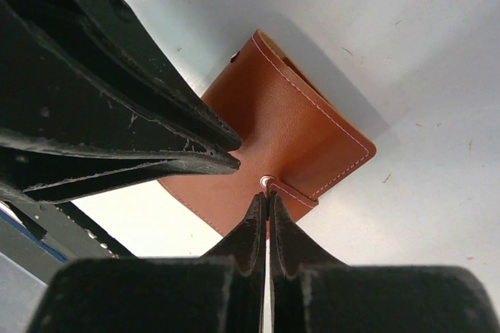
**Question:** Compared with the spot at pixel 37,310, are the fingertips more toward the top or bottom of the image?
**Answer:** top

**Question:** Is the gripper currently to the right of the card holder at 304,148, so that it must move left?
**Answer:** no

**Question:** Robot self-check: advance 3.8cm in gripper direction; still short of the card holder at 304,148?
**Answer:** no

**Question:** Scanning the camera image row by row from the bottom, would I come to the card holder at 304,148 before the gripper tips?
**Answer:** no

